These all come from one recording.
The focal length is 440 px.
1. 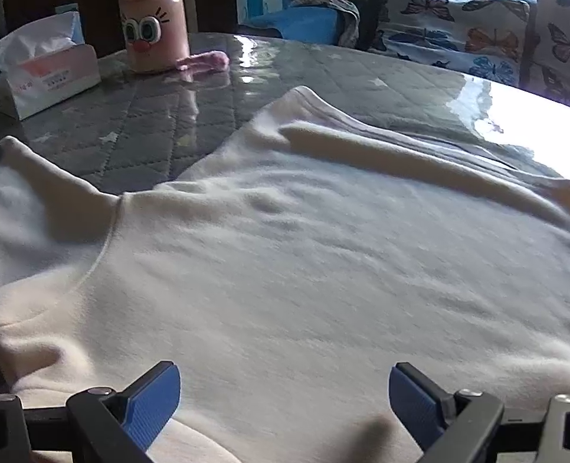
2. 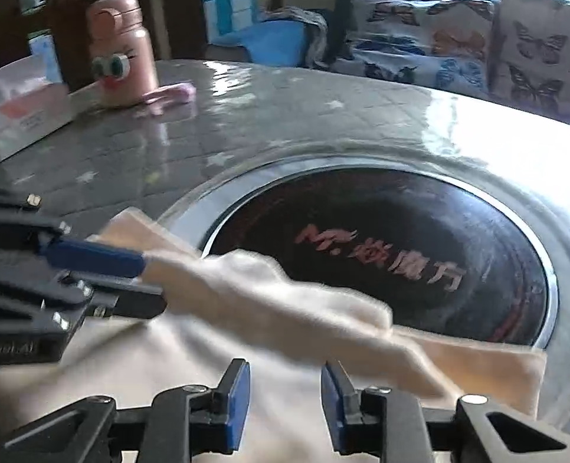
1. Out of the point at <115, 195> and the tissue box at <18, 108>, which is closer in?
The point at <115, 195>
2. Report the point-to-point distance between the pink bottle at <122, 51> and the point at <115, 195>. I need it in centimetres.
25.7 cm
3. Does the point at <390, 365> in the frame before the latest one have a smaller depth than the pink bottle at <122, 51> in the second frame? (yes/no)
Yes
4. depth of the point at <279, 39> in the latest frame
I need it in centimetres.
151.8 cm
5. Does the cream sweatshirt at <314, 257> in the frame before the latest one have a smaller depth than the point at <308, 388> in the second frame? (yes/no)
No
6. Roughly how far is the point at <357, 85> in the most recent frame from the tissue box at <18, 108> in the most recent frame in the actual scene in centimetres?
43.6 cm
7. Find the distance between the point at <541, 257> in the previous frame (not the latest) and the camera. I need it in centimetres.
22.8 cm
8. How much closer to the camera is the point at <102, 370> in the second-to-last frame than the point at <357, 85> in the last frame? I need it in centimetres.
38.4 cm
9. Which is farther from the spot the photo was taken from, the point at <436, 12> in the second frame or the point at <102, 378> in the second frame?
The point at <436, 12> in the second frame
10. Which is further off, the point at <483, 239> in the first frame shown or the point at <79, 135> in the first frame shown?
The point at <79, 135> in the first frame shown
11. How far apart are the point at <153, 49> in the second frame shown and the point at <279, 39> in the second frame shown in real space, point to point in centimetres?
150.1 cm
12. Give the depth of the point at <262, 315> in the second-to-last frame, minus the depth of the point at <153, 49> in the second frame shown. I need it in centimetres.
-245.2 cm
